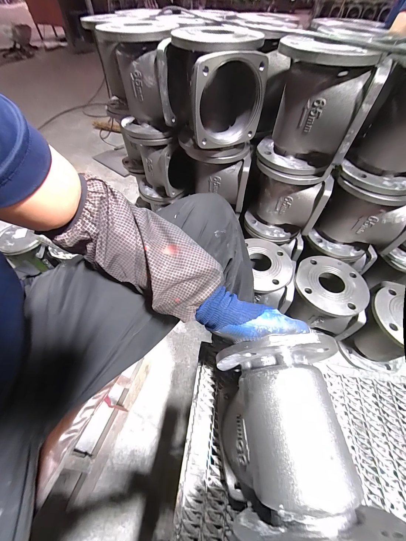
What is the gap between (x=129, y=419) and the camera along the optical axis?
538 mm

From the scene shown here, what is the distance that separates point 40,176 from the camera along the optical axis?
175mm

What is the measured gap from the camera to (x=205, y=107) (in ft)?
1.90

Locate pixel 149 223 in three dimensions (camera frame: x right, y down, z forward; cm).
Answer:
(-7.0, -6.2, 28.1)

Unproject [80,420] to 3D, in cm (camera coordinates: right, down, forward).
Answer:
(-19.8, 24.2, 34.6)

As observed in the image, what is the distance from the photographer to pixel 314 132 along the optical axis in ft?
1.40

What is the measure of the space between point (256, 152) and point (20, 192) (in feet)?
1.66

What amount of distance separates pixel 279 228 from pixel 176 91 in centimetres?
46.3

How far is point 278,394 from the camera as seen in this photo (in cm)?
26.1

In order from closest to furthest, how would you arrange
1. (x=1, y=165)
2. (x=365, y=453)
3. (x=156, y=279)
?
(x=1, y=165) → (x=156, y=279) → (x=365, y=453)

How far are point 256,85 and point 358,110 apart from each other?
0.621 feet

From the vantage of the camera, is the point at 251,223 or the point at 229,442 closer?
the point at 229,442

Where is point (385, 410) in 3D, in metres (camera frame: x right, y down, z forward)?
(0.333, 0.255, 0.389)

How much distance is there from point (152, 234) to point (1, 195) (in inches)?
5.52

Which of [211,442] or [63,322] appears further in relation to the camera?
[211,442]

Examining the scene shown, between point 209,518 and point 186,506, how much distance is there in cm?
3.6

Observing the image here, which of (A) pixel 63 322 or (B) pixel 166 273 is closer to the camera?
(B) pixel 166 273

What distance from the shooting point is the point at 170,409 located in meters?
0.56

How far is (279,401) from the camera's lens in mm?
258

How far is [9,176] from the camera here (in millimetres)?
157

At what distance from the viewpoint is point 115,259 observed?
26.2cm

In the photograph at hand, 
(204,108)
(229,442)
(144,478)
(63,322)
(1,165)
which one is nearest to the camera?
(1,165)

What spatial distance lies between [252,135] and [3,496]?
673 millimetres
